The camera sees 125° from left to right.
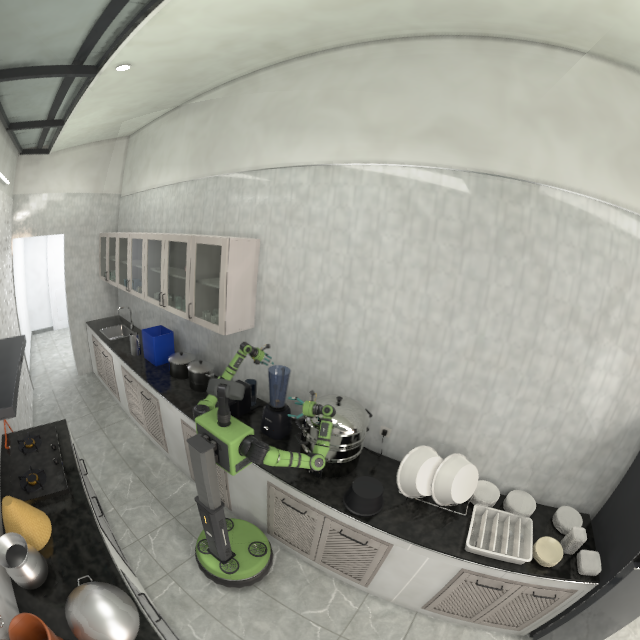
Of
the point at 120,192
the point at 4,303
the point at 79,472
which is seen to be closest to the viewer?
the point at 79,472

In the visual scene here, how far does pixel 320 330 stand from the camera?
201.1 cm

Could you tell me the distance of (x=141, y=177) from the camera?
3.110 m

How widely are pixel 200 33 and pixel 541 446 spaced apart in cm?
324.4

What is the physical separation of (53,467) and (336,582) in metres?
2.086

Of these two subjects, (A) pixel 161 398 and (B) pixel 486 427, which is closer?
(B) pixel 486 427

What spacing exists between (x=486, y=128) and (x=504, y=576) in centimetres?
248.3

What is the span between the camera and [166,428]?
7.806ft

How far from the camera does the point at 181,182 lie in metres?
2.595

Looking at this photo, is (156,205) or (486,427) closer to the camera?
(486,427)

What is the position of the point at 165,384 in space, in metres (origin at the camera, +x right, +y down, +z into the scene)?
(-1.439, 0.601, 2.425)

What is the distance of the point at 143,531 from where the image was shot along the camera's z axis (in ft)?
5.377

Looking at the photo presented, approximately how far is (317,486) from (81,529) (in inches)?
55.29

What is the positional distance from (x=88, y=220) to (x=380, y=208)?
4.160 meters

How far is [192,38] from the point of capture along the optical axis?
1076 mm

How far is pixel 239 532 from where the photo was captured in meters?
1.697

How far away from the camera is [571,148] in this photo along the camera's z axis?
96.7cm

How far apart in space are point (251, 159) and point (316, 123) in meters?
0.639

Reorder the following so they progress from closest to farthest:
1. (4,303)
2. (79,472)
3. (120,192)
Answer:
(79,472) → (4,303) → (120,192)

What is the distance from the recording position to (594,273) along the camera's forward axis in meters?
1.045

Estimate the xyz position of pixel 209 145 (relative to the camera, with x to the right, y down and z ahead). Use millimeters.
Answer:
(-1057, -1668, 2321)

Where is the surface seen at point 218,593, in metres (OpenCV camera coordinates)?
(-0.706, 1.902, 1.315)

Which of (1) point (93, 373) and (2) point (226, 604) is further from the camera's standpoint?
(1) point (93, 373)
